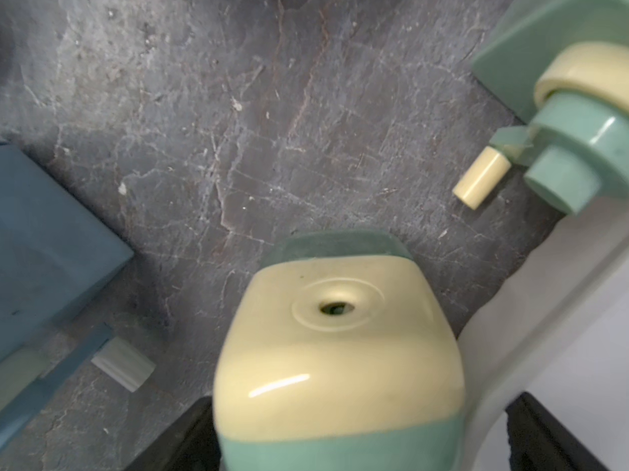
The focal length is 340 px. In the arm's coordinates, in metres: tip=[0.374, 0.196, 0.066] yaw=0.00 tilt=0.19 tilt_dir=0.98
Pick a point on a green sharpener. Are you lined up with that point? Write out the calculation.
Green sharpener: pixel (334, 351)
Spot straight below the gripper: (349, 310)
Gap right in the picture ≈ -0.007 m
Gap up in the picture ≈ 0.032 m, after correcting for the viewing angle (in raw pixels, the point is below the landing spot)
Picture right, in the arm's axes = (cos(yaw), sin(yaw)) = (cos(0.00), sin(0.00)) = (1.000, 0.000)
Picture up, in the arm's axes = (-sin(yaw), cos(yaw)) = (0.000, 1.000)
Move = gap right × picture right + gap up × picture up = -0.007 × (1.000, 0.000) + 0.032 × (0.000, 1.000) = (-0.007, 0.032) m
Goal = tip + move = (0.374, 0.196) + (-0.007, 0.032) = (0.367, 0.228) m
Distance to move = √((-0.007)² + 0.032²) = 0.033 m
Lined up (within 0.02 m)? 0.033 ≥ 0.02, so no
